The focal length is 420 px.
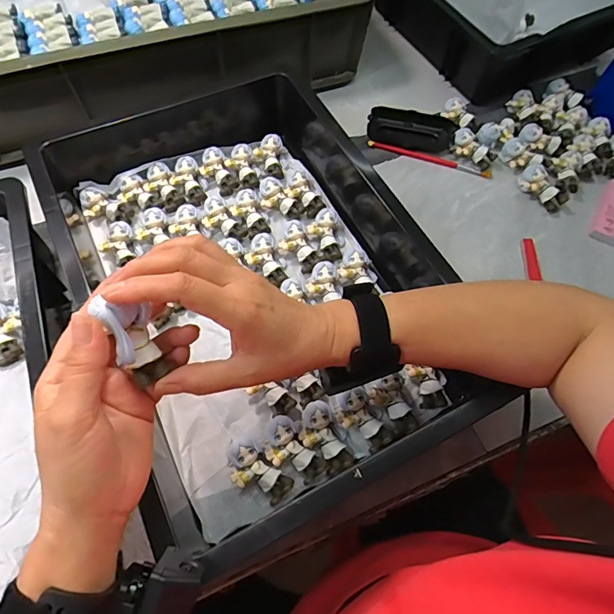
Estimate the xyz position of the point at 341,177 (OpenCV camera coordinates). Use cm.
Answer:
(4.2, -15.4, 50.3)

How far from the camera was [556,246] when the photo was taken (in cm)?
45.6

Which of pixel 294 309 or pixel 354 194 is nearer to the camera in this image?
pixel 294 309

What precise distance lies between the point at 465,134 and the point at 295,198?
22.2 cm

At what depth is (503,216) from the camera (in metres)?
0.488

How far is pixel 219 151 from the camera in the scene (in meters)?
0.502

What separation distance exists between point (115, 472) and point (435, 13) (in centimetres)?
61.1

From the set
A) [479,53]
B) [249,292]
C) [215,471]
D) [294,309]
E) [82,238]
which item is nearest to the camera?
[249,292]

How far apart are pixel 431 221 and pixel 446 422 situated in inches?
10.59

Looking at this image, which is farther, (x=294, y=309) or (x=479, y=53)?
(x=479, y=53)

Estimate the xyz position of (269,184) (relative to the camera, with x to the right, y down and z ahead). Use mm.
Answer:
(-43, -140, 484)

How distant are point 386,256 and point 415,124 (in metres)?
0.200

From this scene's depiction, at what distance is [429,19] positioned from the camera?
0.550 m

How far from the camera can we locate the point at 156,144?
508mm

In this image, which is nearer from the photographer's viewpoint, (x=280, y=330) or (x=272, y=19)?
(x=280, y=330)

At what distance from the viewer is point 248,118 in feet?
1.765

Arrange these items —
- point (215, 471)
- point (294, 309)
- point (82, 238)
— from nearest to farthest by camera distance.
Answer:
point (294, 309) → point (215, 471) → point (82, 238)

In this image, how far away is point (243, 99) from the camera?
54.8 centimetres

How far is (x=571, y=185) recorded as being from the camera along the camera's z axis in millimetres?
463

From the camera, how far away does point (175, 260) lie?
0.243m

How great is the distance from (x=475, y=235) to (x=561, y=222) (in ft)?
0.305

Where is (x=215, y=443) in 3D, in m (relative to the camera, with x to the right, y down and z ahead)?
(-0.083, 0.123, 0.381)

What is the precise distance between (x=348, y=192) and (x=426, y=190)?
96mm
